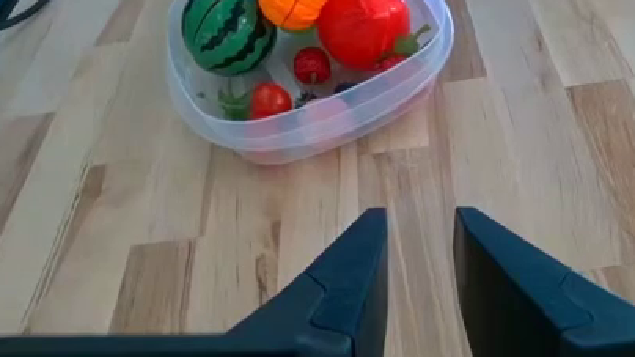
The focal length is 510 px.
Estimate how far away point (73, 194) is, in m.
0.307
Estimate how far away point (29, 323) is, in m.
0.258
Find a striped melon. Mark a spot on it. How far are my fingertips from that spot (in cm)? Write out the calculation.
Where the fingertips would meet: at (430, 230), depth ≈ 10.9 cm
Striped melon: at (228, 30), depth ≈ 30.0 cm
Forward = object depth − fingertip depth = 30.0 − 10.9 = 19.1 cm
Right of the fingertips ≈ -10.0 cm
Down from the fingertips ≈ -8.5 cm
Distance = √(forward² + right² + down²) = √(19.1² + (-10.0)² + (-8.5)²) = 23.2 cm
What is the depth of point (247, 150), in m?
0.271
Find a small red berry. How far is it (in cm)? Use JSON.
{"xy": [311, 66], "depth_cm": 31.4}
